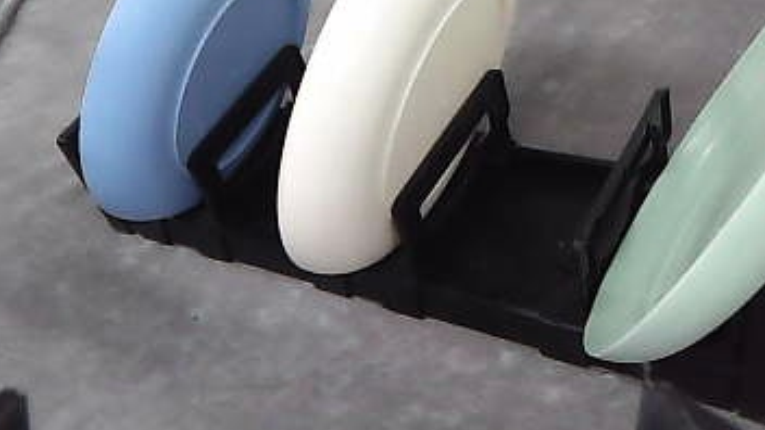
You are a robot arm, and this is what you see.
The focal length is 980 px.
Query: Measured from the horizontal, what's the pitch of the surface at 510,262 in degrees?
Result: 3
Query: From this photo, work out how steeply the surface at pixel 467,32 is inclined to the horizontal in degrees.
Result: 73
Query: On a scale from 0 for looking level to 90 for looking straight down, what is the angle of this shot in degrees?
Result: 43
